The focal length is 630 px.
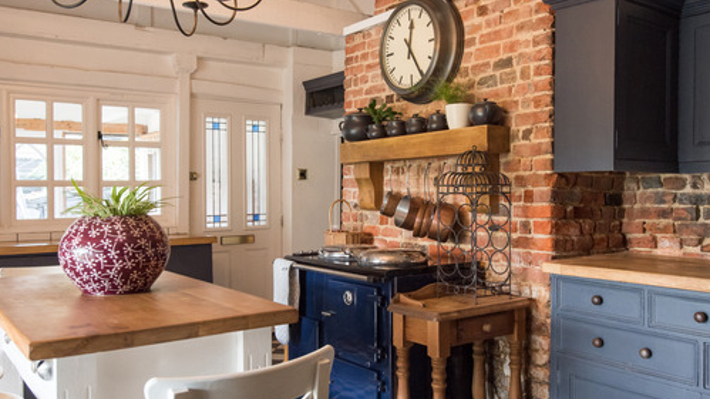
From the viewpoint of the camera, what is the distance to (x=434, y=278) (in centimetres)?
332

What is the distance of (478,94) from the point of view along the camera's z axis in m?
3.53

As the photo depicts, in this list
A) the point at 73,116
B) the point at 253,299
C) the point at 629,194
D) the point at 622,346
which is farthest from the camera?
the point at 73,116

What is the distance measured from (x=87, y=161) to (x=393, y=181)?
279cm

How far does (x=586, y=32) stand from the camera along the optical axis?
116 inches

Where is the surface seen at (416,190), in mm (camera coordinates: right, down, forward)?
(384, -57, 3961)

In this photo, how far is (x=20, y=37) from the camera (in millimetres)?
5004

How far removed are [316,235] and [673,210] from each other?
391cm

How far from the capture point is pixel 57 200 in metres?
5.23

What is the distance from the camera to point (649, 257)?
3164mm

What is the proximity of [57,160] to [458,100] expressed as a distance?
348cm

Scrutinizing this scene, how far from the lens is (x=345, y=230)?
4.52 meters

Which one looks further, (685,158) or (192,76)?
(192,76)

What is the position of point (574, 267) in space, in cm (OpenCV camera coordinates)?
(100, 31, 287)

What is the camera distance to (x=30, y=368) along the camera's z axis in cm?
186

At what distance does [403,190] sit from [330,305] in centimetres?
96

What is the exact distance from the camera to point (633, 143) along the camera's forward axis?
2886mm

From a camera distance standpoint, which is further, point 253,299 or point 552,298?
point 552,298

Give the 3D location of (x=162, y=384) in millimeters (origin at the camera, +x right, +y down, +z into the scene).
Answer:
(-403, 387, 1319)

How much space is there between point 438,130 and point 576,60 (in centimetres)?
83

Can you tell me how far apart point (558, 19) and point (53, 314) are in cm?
255

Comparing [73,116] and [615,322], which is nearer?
[615,322]

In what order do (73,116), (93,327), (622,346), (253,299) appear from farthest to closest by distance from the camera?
(73,116) → (622,346) → (253,299) → (93,327)
